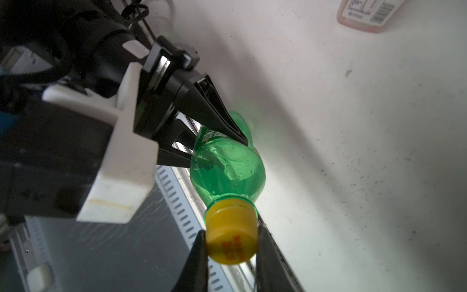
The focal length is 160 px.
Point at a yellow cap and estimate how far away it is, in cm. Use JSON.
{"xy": [231, 216], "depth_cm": 8.2}
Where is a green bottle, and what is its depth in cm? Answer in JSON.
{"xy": [240, 184], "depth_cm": 10.8}
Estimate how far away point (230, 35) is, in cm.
28.3
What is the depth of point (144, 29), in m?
0.332
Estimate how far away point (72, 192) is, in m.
0.057
